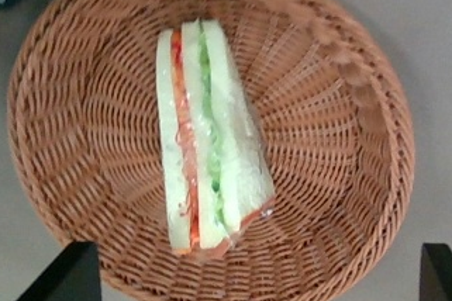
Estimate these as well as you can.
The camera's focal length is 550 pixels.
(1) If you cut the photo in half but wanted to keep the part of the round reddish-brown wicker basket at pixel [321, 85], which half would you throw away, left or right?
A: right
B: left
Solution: B
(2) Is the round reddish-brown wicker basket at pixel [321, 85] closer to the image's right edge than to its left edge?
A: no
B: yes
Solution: B
